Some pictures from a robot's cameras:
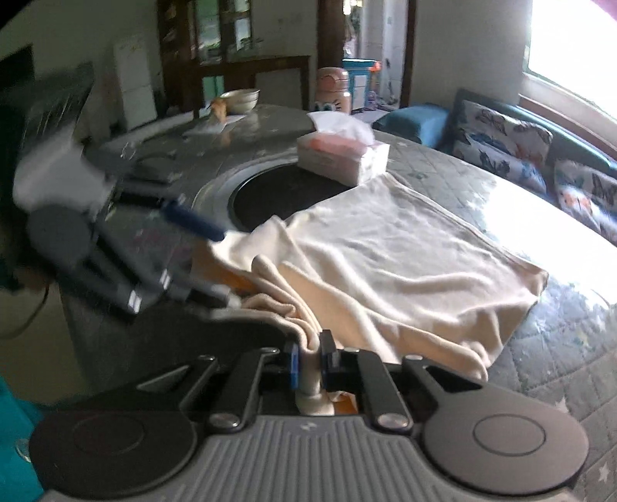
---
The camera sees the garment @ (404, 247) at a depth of 30.5 cm.
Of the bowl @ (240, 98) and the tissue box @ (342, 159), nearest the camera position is the tissue box.
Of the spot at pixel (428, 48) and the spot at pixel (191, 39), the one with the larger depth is the spot at pixel (191, 39).
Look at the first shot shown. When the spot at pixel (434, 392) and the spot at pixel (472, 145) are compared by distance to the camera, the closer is the spot at pixel (434, 392).
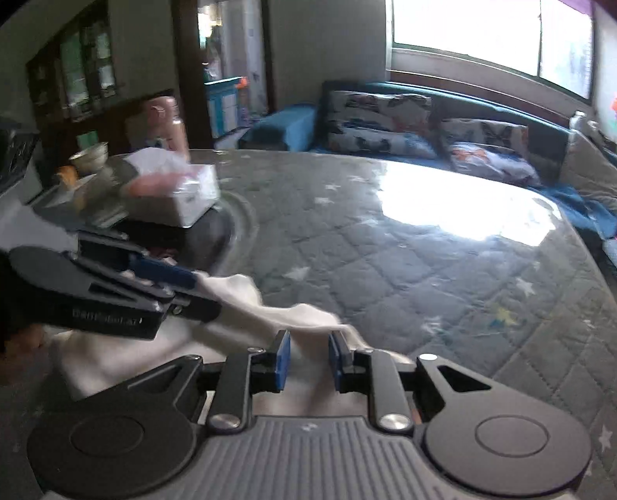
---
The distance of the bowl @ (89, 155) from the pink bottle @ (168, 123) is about 36.4 cm.
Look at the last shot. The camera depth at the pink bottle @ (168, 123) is 46.3 cm.
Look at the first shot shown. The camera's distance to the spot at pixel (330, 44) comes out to 189.4 cm.
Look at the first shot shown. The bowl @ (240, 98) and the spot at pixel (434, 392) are 87.4 cm apart.
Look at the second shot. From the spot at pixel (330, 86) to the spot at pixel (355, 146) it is 55.6 cm.
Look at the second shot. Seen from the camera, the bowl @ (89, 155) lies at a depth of 60.0 cm.
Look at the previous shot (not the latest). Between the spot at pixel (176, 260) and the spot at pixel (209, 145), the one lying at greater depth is the spot at pixel (209, 145).
